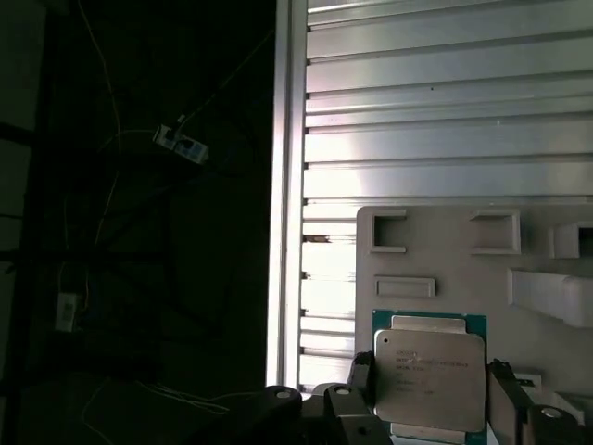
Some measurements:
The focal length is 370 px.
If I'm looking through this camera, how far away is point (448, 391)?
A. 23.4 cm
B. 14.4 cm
B

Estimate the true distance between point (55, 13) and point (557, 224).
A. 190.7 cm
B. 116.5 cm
A

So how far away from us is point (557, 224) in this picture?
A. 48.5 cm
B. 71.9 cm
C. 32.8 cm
C

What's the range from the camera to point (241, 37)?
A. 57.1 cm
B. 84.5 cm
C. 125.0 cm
C

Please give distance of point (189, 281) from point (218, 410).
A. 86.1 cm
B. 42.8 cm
B

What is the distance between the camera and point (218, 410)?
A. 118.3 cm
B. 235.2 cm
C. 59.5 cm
A

